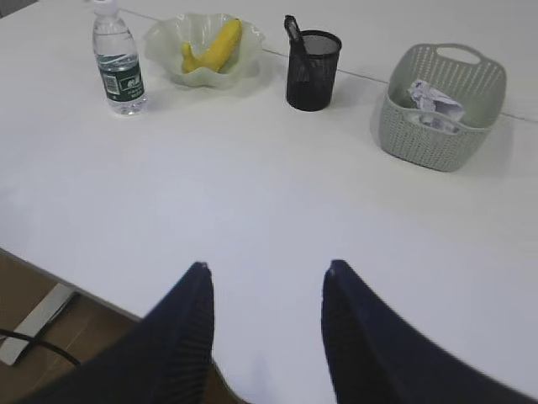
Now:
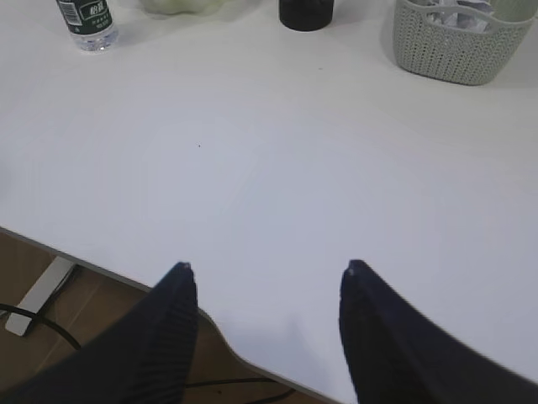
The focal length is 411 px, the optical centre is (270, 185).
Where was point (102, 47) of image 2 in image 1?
[132, 112]
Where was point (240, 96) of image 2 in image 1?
[249, 165]
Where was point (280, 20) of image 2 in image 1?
[286, 100]
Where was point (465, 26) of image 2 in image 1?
[438, 127]
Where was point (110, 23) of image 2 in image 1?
[142, 93]
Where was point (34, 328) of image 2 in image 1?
[28, 352]
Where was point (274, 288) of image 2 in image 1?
[268, 336]
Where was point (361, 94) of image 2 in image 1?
[351, 172]
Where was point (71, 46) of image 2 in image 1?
[107, 109]
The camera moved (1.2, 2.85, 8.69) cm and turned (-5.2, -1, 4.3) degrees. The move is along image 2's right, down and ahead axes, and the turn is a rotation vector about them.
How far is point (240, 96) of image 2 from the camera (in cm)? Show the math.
Match in image 1: (249, 165)
Lens distortion: small
Corrected for the turn = (249, 165) rotated by (5.2, 1, -4.3) degrees = (253, 129)
Parallax in y = 129 - 96 = 33 px
Pixels from centre = 129 - 185 = -56 px
Depth = (focal length * move down - pixels from centre * move ahead) / parallax = (411 * 2.85 - (-56) * 8.69) / 33 = (1171.35 - (-486.64)) / 33 = 1657.99 / 33 = 50.2 cm
